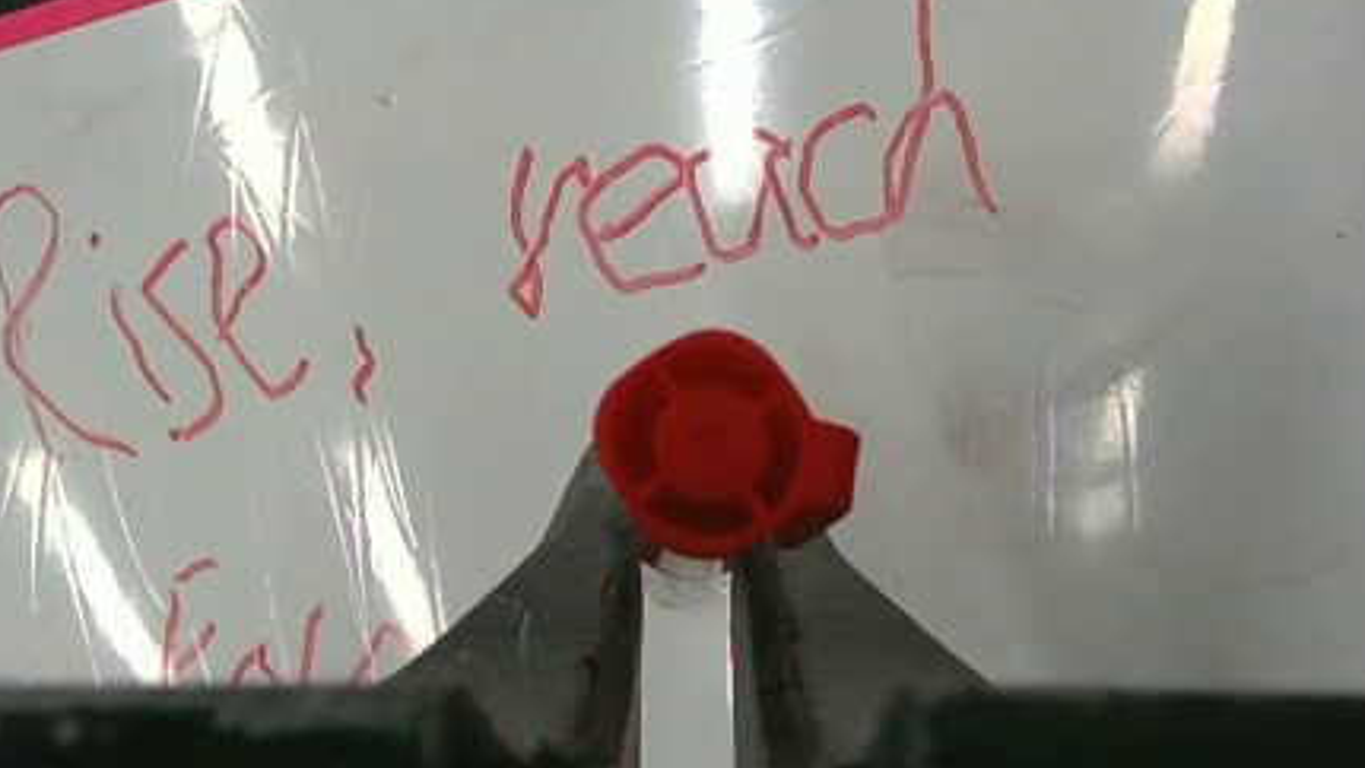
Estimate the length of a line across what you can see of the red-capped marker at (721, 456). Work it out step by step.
Physical size ≈ 1.4 cm
Endpoints: (651, 535), (789, 382)
Apparent size = √((789 − 651)² + (535 − 382)²) = 206 px
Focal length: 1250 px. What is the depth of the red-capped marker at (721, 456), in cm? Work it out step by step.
Depth = focal length × physical size ÷ apparent size = 1250 × 1.4 ÷ 206 = 8.5 cm
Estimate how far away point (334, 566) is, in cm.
23.9
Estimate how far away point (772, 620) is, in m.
0.093
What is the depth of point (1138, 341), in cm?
21.2
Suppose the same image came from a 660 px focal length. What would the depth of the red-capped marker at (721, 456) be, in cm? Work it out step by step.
Depth = focal length × physical size ÷ apparent size = 660 × 1.4 ÷ 206 = 4.5 cm
